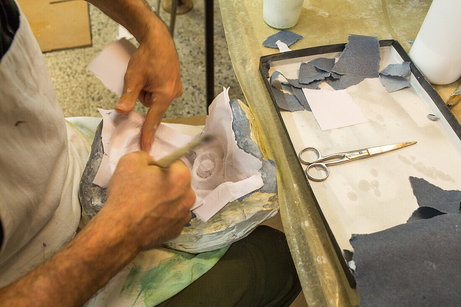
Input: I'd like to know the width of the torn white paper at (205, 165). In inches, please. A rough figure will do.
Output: 8 inches
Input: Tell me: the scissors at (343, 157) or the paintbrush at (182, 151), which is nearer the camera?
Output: the paintbrush
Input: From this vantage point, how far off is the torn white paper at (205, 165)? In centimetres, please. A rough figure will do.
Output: 63 centimetres
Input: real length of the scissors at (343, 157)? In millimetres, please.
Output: 170 millimetres
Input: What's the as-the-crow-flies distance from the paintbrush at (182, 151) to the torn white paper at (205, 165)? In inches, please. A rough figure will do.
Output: 7 inches
